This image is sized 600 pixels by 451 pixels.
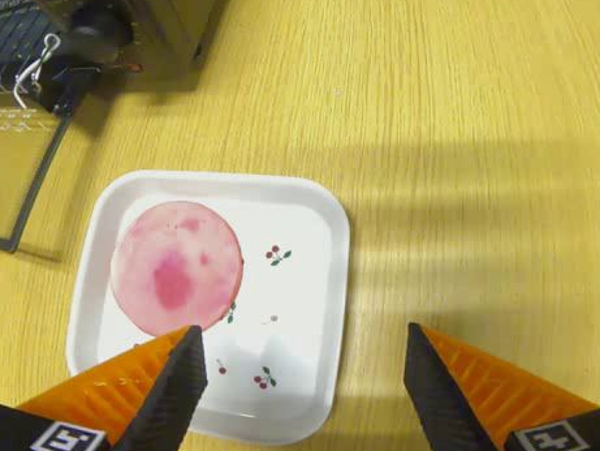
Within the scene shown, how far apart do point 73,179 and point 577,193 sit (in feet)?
1.070

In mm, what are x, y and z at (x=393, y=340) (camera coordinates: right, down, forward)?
(46, 67, 204)

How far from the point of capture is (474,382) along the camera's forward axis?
10.7 centimetres

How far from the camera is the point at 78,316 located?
22.8cm

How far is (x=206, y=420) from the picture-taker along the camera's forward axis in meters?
0.203

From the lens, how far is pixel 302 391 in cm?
20.5

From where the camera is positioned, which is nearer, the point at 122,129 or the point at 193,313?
the point at 193,313

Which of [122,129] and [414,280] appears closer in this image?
[414,280]

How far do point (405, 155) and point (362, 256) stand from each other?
0.069 meters

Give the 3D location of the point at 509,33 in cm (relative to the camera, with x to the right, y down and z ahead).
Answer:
(14.5, -14.7, 23.9)

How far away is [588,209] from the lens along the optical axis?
20.0 cm

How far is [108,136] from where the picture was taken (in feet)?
0.916

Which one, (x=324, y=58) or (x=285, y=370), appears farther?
(x=324, y=58)

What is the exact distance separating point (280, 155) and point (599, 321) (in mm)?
212

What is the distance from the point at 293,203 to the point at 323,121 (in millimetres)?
61

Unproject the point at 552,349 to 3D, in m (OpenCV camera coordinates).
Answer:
(0.128, 0.078, 0.185)

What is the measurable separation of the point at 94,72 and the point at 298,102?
14.3cm

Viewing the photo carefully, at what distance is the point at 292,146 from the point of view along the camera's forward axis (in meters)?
0.245

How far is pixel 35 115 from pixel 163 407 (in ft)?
1.023

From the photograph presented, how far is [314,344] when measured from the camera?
21.1 centimetres

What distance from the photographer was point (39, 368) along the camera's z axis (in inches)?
9.27
